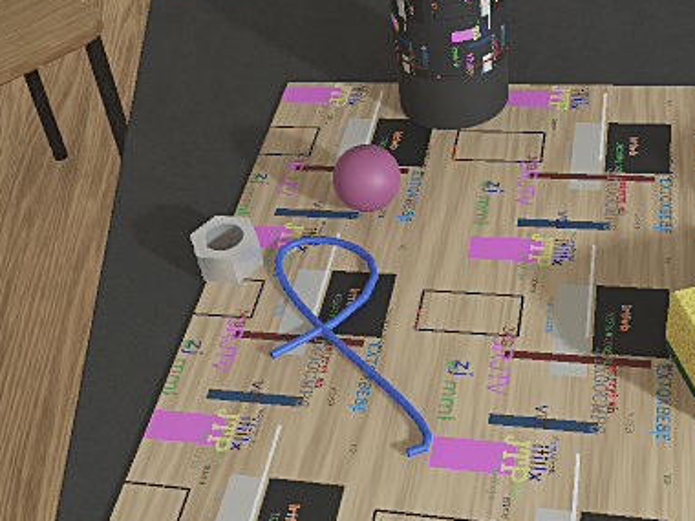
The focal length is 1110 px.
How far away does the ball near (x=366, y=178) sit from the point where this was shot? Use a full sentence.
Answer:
From the lens, the ball near (x=366, y=178) is about 68.5 cm away.
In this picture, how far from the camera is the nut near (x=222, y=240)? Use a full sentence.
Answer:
The z-distance from the camera to the nut near (x=222, y=240) is 69.9 cm.
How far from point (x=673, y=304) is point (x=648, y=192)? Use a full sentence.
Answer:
A string stretched from point (x=648, y=192) to point (x=673, y=304) would measure 13.8 cm.
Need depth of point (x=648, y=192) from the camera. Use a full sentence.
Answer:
The distance from the camera to point (x=648, y=192) is 69.8 cm.
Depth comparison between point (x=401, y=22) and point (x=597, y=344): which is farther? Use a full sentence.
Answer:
Of point (x=401, y=22) and point (x=597, y=344), the one sitting further away is point (x=401, y=22).
